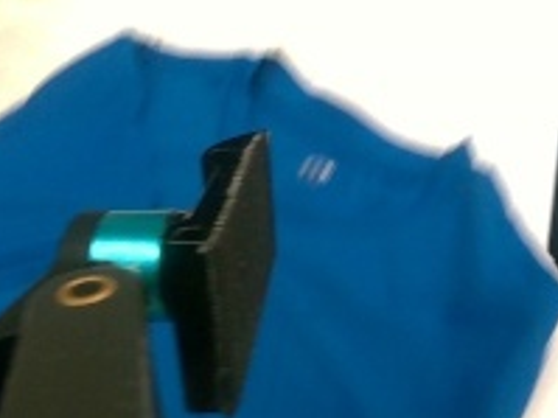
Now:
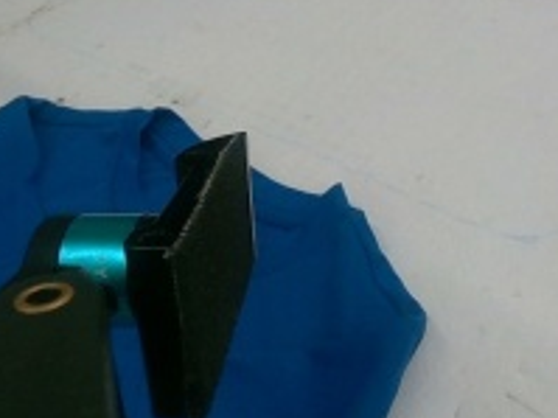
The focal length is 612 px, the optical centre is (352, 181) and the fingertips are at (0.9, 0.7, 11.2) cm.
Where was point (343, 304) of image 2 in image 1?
[478, 265]
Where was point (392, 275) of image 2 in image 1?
[528, 239]
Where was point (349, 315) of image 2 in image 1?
[485, 279]
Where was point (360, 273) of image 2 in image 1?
[496, 236]
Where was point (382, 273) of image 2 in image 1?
[518, 237]
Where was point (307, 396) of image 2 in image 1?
[444, 357]
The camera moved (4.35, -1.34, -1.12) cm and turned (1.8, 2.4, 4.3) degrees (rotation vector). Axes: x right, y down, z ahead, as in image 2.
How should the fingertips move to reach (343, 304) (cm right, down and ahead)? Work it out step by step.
Match in image 1: (478, 265)
Lens distortion: small
Without the rotation = (478, 265) rotated by (-1.8, -2.4, -4.3) degrees = (459, 275)
Disparity in x = 459 - 343 = 116 px
Pixels from centre = 459 - 352 = 107 px
Depth = (focal length * move right - pixels from centre * move ahead) / disparity = (612 * 4.35 - 107 * (-1.12)) / 116 = (2662.2 - (-119.84)) / 116 = 2782.04 / 116 = 24.0 cm
Right of the camera = (x - centre x) * depth / focal length = (343 - 352) * 24.0 / 612 = -0.4 cm
Down from the camera = (y - centre y) * depth / focal length = (304 - 181) * 24.0 / 612 = 4.8 cm
Offset = (right, down, depth) - fingertips = (-0.4, 4.8, 24.0) - (0.9, 0.7, 11.2) = (-1.3, 4.1, 12.8) cm
Is that point where the fingertips would close? no
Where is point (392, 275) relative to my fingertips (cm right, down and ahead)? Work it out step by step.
Match in image 1: (528, 239)
Lens distortion: small
Without the rotation = (528, 239) rotated by (-1.8, -2.4, -4.3) degrees = (506, 245)
Disparity in x = 506 - 392 = 114 px
Pixels from centre = 506 - 352 = 154 px
Depth = (focal length * move right - pixels from centre * move ahead) / disparity = (612 * 4.35 - 154 * (-1.12)) / 114 = (2662.2 - (-172.48)) / 114 = 2834.68 / 114 = 24.9 cm
Right of the camera = (x - centre x) * depth / focal length = (392 - 352) * 24.9 / 612 = 1.6 cm
Down from the camera = (y - centre y) * depth / focal length = (275 - 181) * 24.9 / 612 = 3.8 cm
Offset = (right, down, depth) - fingertips = (1.6, 3.8, 24.9) - (0.9, 0.7, 11.2) = (0.7, 3.1, 13.7) cm
Is that point where the fingertips would close? no
